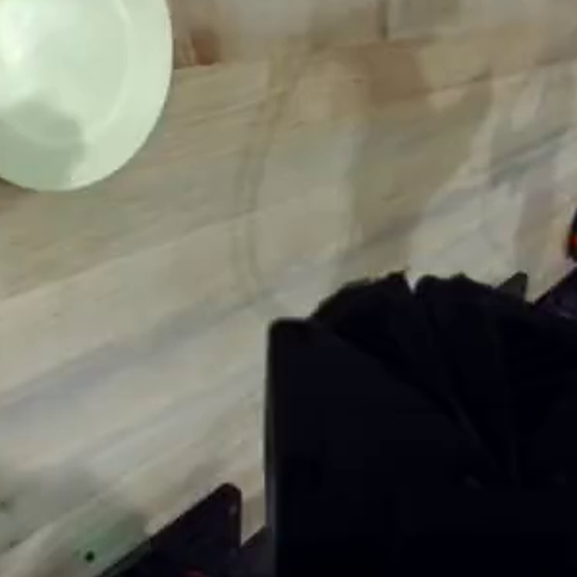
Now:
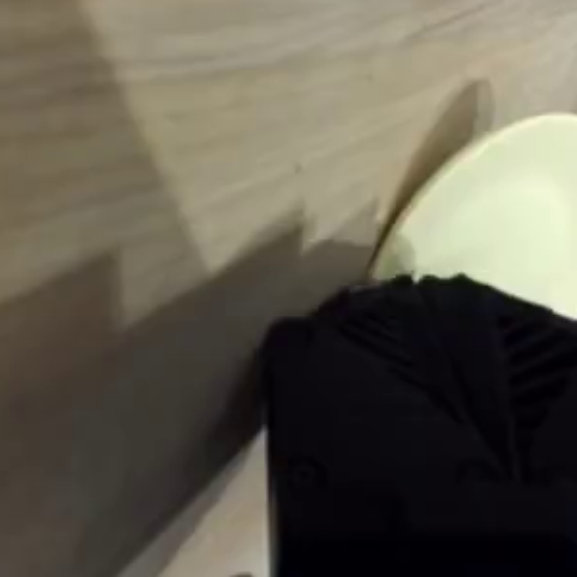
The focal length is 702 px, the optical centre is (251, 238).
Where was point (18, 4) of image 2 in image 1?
out of view
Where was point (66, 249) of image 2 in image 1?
out of view
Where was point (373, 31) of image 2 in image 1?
out of view
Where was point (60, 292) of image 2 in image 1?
out of view
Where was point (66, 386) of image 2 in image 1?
out of view
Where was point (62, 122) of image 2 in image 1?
out of view
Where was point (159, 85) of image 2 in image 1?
out of view
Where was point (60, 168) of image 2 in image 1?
out of view
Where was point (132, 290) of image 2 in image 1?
out of view
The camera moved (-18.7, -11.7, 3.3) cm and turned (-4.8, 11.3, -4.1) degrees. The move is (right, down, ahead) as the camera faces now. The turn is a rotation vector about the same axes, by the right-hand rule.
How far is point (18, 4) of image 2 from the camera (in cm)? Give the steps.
Match in image 1: out of view, so can't triangulate
Estimated depth ≈ 6.7 cm
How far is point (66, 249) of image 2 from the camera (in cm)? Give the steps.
Match in image 1: out of view, so can't triangulate
Estimated depth ≈ 8.8 cm
